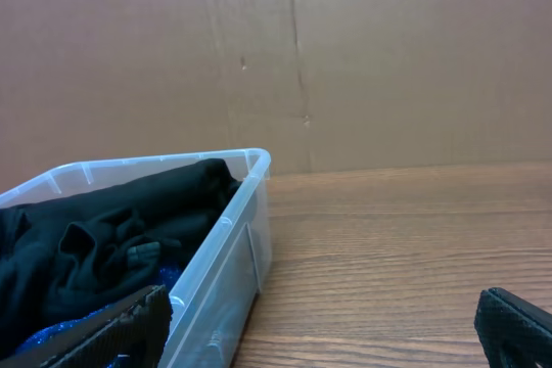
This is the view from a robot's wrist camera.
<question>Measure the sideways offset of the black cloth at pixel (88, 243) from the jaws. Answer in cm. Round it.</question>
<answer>Left: 15 cm</answer>
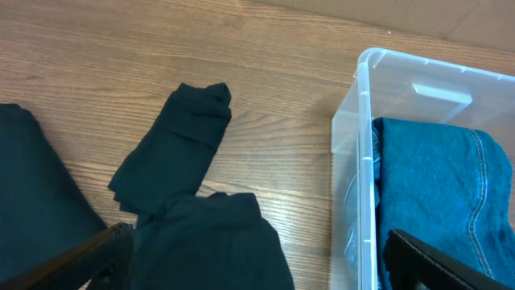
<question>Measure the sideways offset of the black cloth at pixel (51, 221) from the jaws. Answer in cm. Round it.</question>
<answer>Left: 22 cm</answer>
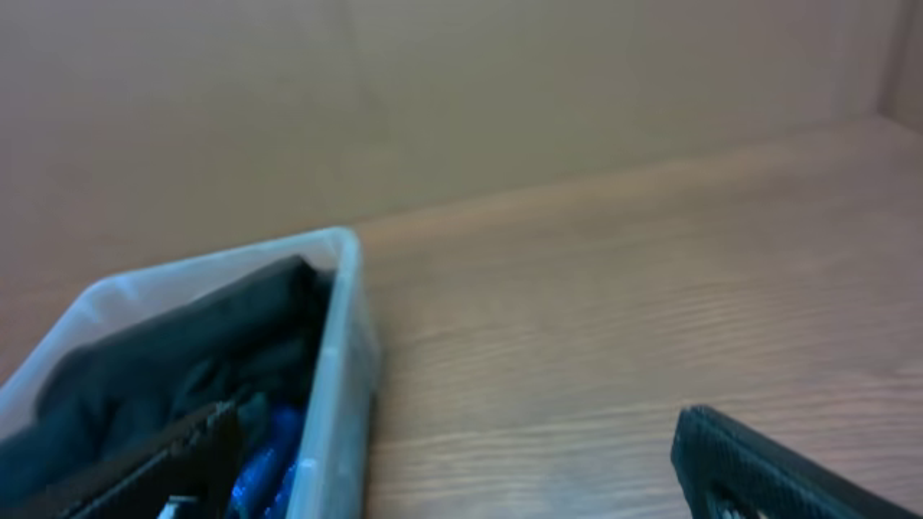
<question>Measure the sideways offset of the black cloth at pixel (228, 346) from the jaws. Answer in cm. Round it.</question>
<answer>Left: 17 cm</answer>
